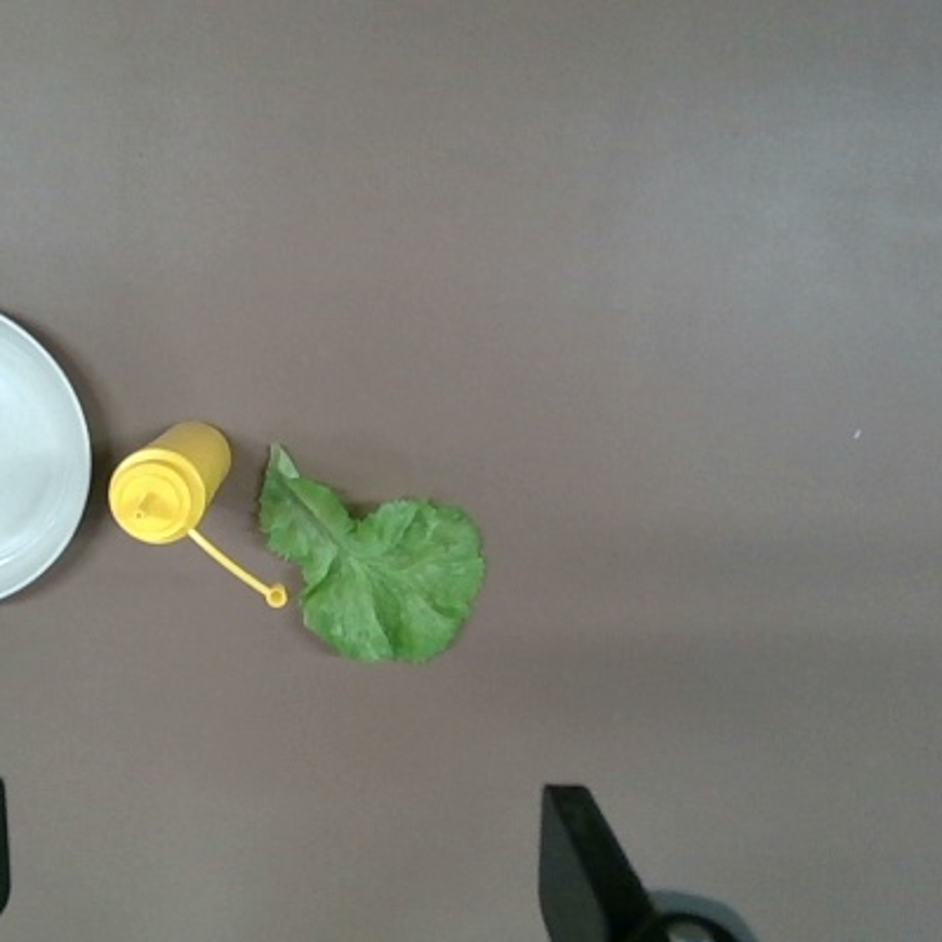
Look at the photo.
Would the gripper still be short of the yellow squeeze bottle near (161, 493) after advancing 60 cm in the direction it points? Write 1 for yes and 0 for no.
0

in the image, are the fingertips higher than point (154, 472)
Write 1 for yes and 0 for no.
0

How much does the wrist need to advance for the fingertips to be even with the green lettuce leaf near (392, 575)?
41.5 cm

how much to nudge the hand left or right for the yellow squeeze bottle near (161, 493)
left: 7.3 cm

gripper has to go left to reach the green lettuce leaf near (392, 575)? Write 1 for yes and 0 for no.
0

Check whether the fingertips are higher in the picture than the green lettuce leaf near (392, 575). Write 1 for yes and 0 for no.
0

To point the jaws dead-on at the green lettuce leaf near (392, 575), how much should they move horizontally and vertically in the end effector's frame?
right: 4.6 cm, down: 5.3 cm

